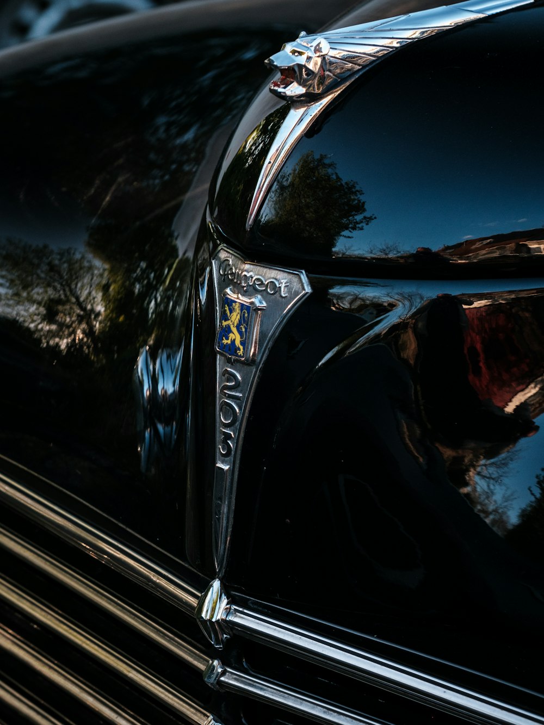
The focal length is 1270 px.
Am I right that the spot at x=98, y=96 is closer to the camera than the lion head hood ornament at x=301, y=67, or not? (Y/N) N
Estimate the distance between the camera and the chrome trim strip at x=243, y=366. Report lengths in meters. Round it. 1.03
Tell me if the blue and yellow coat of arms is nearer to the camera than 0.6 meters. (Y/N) N
